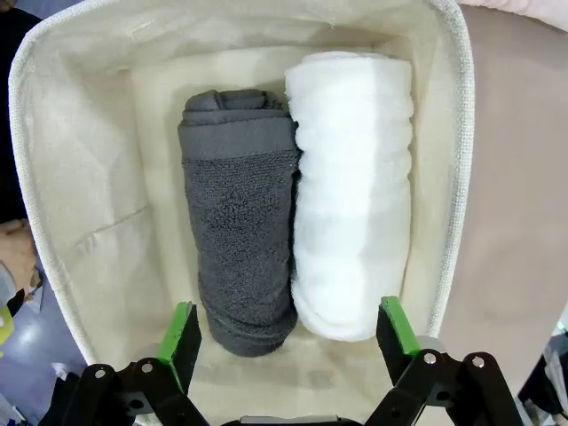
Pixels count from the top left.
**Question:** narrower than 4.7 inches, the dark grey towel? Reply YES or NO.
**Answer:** YES

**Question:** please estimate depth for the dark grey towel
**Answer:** 8.0 inches

